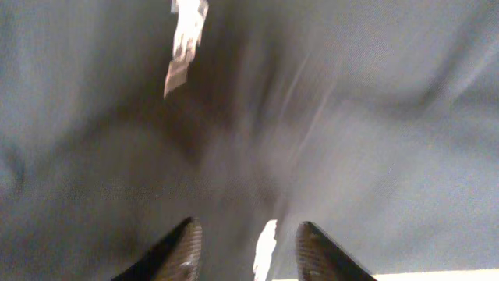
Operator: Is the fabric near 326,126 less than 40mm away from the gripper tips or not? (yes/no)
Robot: no
